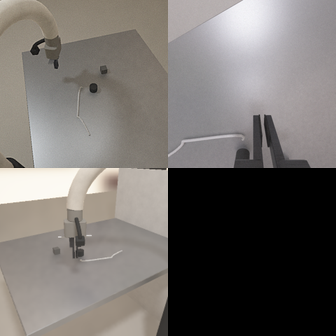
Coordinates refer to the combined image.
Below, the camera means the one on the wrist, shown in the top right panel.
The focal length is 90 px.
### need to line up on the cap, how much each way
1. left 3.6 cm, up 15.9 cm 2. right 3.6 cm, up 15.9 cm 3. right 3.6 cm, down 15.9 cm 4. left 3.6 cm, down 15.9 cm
4

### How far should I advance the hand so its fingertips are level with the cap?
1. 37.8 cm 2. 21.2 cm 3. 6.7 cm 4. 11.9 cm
3

